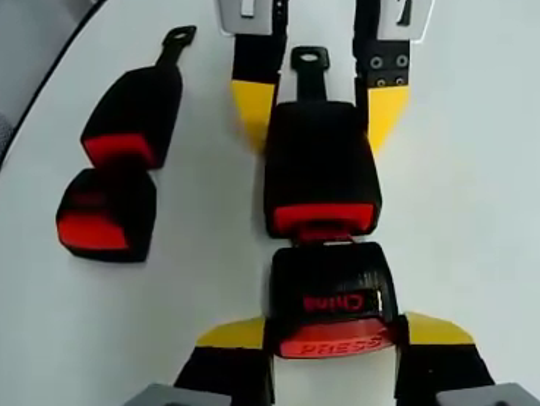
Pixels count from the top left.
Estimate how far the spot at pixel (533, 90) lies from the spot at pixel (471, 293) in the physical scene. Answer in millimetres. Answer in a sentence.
From the spot at pixel (471, 293) to the spot at pixel (533, 90) it is 218 mm.
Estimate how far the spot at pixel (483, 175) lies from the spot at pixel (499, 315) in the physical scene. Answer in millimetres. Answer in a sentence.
From the spot at pixel (499, 315) to the spot at pixel (483, 175) it is 89 mm.
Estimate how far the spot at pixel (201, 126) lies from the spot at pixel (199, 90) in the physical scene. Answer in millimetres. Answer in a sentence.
From the spot at pixel (199, 90) to the spot at pixel (201, 126) it is 37 mm.
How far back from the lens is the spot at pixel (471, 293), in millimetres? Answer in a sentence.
From where the picture was taken, the spot at pixel (471, 293) is about 128 mm away.
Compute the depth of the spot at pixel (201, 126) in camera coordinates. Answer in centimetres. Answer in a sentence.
The depth of the spot at pixel (201, 126) is 19.2 cm.
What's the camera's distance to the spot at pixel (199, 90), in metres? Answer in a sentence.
The spot at pixel (199, 90) lies at roughly 0.209 m from the camera.
